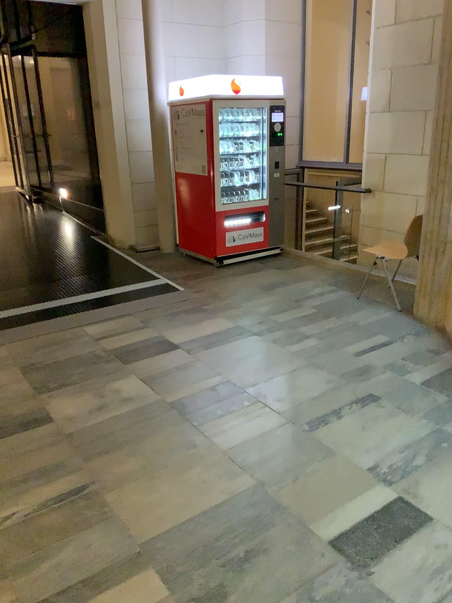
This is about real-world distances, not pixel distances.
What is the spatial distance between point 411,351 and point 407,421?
37.6 inches

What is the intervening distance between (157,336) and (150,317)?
1.37 feet

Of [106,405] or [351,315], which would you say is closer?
[106,405]

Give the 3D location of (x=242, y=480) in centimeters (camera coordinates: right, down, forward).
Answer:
(8, 86, 232)

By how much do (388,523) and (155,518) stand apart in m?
0.96

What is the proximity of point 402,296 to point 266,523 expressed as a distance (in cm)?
303

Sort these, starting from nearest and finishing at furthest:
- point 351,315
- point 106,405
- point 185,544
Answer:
1. point 185,544
2. point 106,405
3. point 351,315

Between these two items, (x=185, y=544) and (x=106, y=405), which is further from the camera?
(x=106, y=405)

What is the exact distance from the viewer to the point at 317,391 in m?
3.08

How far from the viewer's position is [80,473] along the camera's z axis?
2393 millimetres

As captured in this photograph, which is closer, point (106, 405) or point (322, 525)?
point (322, 525)

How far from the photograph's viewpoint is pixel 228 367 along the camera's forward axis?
3.43 metres

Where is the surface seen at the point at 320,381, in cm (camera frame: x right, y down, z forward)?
(61, 55, 319)

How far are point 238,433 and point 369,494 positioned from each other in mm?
757

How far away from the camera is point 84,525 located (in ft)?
6.83

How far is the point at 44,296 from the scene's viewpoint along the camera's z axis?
4.78 m

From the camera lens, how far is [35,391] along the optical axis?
10.4 ft

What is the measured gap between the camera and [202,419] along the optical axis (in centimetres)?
283

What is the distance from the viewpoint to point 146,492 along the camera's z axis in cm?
226

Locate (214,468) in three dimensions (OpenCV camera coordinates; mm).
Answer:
(-52, 836, 2410)

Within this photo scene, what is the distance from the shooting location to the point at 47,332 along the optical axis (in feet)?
13.4

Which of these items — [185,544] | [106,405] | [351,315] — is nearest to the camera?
[185,544]

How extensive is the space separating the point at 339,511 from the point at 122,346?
2.17 meters
